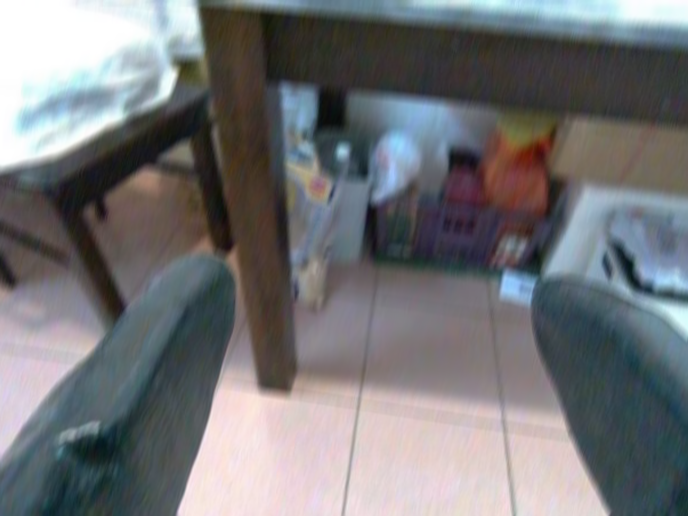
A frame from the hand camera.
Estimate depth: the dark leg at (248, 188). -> approx. 57.6 centimetres
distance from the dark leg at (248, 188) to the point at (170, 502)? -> approx. 52.7 centimetres
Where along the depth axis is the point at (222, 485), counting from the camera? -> approx. 79.8 centimetres
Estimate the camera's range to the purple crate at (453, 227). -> approx. 112.6 centimetres
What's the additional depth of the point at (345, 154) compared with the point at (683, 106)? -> approx. 60.8 centimetres
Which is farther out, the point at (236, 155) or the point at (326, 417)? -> the point at (326, 417)
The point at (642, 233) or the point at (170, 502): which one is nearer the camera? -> the point at (170, 502)
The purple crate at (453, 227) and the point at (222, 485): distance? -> approx. 73.7 centimetres
